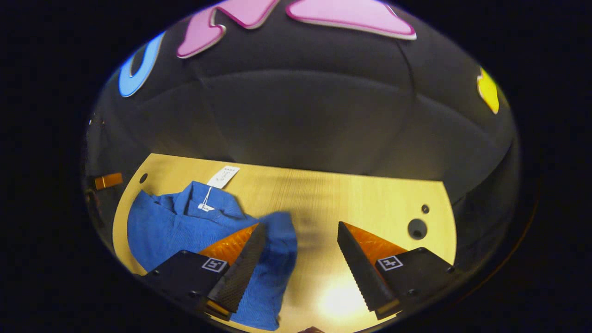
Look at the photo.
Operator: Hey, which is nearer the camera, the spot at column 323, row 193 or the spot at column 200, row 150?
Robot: That's the spot at column 323, row 193.
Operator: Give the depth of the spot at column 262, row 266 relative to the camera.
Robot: Approximately 18.0cm.
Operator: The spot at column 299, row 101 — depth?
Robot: Approximately 21.2cm.
